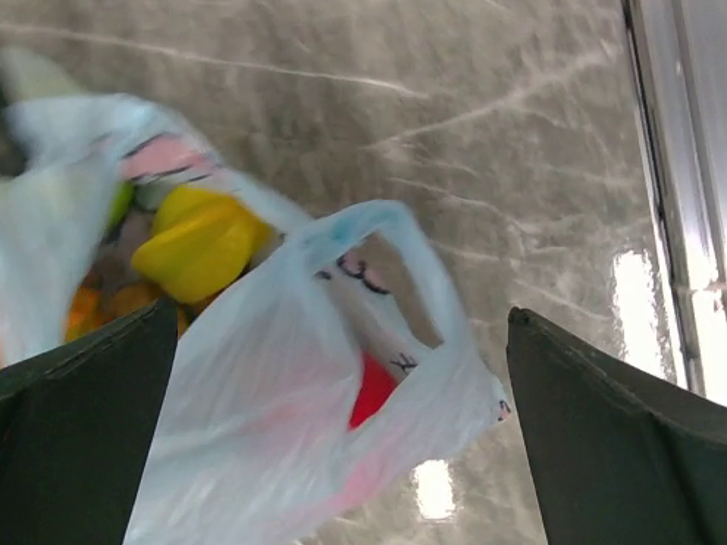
Which is closer to where the photo was taken from, the surface at column 103, row 166 or the surface at column 604, row 178? Answer: the surface at column 103, row 166
Which is closer to where the photo was taken from, the surface at column 654, row 300 or the surface at column 30, row 294? Answer: the surface at column 30, row 294
If I'm looking through this camera, how far away is the surface at column 197, row 294? Roughly is fine. Write numbers in words. Answer: three hundred seven millimetres
